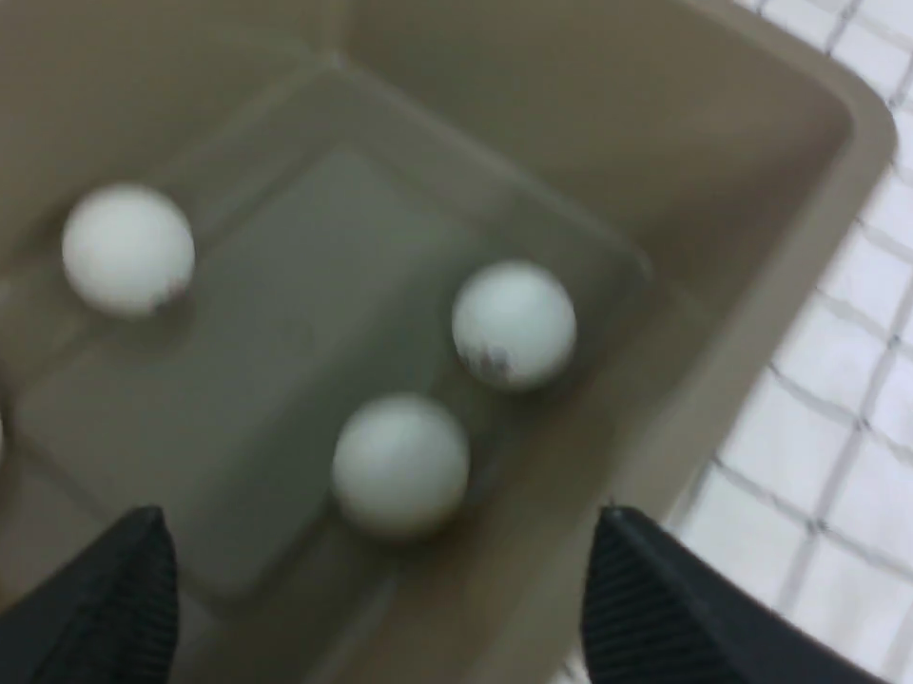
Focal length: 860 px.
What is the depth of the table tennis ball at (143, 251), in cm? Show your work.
Physical span: about 4.2 cm
Opposite edges: (62, 251), (194, 251)
Span in the image = 194 - 62 = 132 px
Distance = focal length * physical span / span in the image = 860 * 4.2 / 132 = 27.4 cm
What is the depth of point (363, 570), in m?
0.26
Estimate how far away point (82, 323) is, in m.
0.29
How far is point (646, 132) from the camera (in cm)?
30.7
